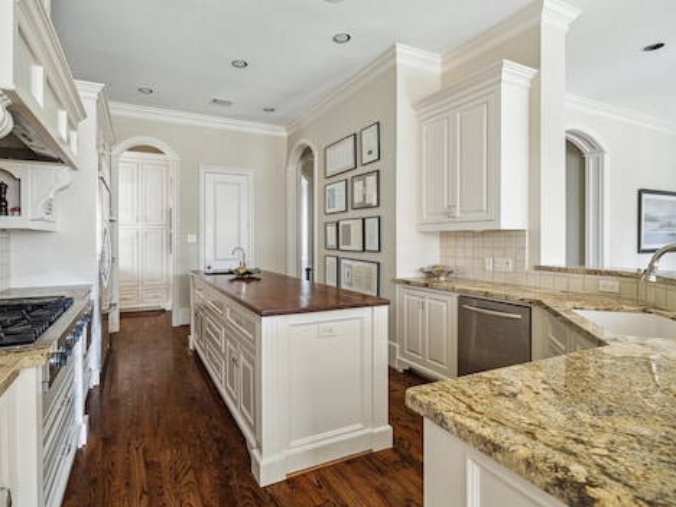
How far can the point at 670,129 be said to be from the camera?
583cm

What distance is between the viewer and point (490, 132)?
9.51 feet

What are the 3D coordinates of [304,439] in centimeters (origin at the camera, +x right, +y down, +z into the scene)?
(-19, 98, 191)

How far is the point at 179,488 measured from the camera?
5.62ft

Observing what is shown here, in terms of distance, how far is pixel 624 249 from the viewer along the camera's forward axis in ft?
17.0

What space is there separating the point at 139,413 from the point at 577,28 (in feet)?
14.9

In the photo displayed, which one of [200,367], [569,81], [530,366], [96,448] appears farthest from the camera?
[569,81]

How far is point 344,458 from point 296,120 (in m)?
4.34

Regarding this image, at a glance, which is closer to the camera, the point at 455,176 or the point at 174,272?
the point at 455,176

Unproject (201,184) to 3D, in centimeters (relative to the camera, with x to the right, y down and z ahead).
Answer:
(-192, -96, 489)

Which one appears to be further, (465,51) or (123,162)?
(123,162)

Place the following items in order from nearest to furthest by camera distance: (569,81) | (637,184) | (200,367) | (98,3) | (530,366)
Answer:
(530,366) → (98,3) → (200,367) → (569,81) → (637,184)

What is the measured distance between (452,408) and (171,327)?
193 inches

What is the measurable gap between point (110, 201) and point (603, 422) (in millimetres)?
4332

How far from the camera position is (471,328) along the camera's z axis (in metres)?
2.78

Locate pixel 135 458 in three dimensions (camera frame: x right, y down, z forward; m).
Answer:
(-1.14, 1.14, 1.92)

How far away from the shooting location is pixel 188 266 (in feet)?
16.0

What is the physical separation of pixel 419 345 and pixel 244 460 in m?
1.76

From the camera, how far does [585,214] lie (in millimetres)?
4928

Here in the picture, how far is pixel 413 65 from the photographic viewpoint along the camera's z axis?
347 centimetres

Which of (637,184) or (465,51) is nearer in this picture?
(465,51)

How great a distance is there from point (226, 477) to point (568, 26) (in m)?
4.03

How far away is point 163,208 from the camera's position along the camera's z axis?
6.10 metres
